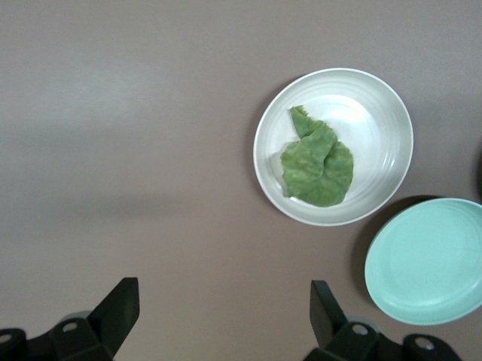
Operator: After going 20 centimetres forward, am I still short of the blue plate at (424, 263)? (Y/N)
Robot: Y
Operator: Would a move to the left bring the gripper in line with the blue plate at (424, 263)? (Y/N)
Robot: N
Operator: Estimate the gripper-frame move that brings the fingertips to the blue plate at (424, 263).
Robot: right by 27.5 centimetres, down by 7.8 centimetres, forward by 25.5 centimetres
